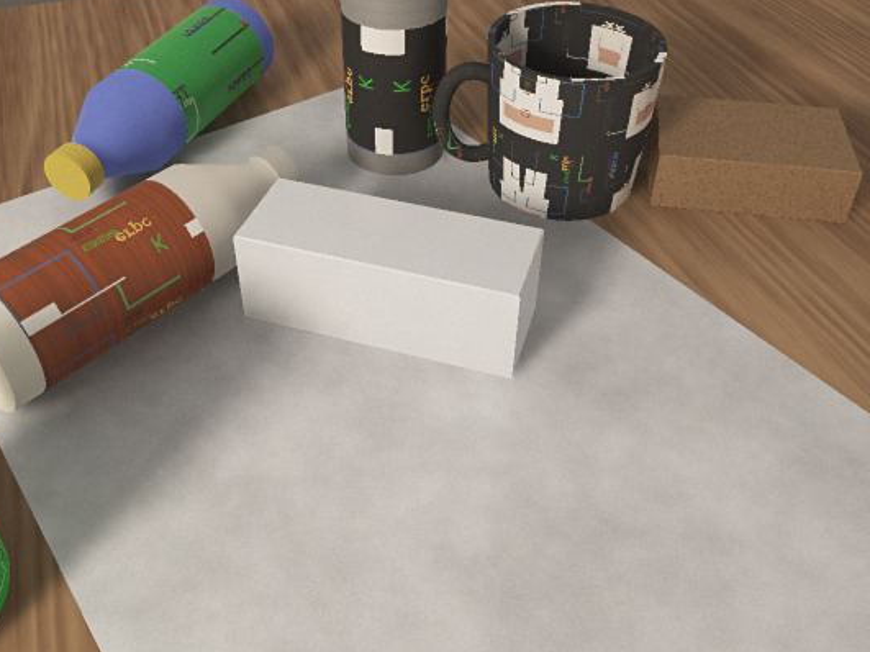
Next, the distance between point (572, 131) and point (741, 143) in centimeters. 11.3 cm.
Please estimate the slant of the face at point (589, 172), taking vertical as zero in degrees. 4 degrees.
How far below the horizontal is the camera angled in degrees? 43 degrees.
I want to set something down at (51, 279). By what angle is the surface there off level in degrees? 29 degrees.
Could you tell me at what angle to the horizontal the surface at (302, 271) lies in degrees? 90 degrees.
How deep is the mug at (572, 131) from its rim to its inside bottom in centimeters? 8.8 cm.
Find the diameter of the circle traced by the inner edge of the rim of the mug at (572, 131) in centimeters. 9.0 cm.
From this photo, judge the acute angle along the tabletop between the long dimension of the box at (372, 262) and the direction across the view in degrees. 17 degrees.
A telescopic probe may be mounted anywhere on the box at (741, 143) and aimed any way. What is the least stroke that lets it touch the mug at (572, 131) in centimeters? 0.8 cm.
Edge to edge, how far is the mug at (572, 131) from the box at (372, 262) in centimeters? 7.4 cm.
